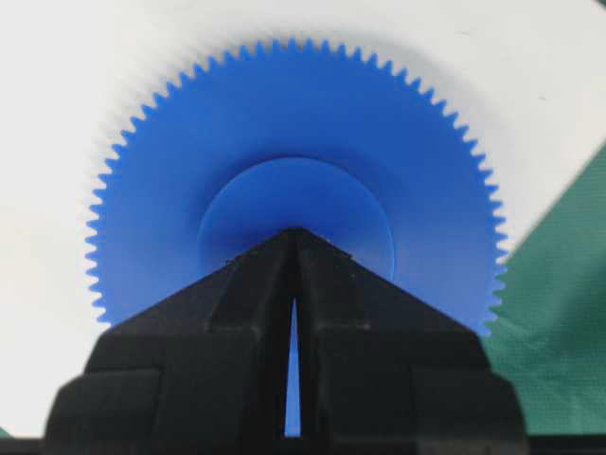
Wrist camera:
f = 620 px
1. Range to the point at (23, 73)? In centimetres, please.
Maybe 18.4 centimetres.
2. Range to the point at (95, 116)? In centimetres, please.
Maybe 18.4 centimetres.
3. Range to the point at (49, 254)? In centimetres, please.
Maybe 19.4 centimetres.
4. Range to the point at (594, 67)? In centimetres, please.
Maybe 17.4 centimetres.
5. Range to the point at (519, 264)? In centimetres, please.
Maybe 19.3 centimetres.
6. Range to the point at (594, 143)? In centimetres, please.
Maybe 17.9 centimetres.
